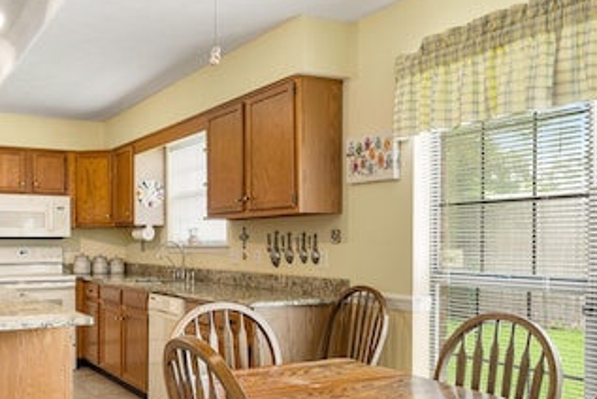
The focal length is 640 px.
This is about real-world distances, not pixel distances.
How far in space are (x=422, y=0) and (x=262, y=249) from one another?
194 centimetres

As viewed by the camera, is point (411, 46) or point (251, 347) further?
point (411, 46)

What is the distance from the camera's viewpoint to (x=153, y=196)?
5.80 m

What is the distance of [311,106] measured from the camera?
3.65 m

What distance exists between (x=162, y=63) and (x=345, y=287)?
6.88 ft

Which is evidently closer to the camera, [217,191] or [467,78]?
[467,78]

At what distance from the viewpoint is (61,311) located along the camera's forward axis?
9.51 ft

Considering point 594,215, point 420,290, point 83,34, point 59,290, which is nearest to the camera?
point 594,215

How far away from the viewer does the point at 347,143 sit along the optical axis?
3.67 m

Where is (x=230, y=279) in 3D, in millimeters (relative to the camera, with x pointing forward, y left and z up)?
(4733, 509, -605)

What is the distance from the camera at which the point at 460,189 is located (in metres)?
3.12

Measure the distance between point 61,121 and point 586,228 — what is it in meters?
5.34

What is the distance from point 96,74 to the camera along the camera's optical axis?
4.79 metres

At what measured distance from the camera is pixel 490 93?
9.07ft

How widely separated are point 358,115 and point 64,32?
1.84 m

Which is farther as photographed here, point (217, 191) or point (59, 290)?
point (59, 290)

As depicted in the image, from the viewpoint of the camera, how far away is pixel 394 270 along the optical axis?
3.31 meters

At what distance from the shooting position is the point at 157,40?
404cm

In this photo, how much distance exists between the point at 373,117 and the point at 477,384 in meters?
1.76

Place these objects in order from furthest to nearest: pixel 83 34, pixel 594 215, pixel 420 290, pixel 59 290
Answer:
pixel 59 290 → pixel 83 34 → pixel 420 290 → pixel 594 215

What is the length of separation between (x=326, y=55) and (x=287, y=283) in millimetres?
1439

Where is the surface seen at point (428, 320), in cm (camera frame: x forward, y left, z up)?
(324, -67, -63)

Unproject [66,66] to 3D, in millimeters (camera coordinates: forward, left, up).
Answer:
(4593, 1645, 932)
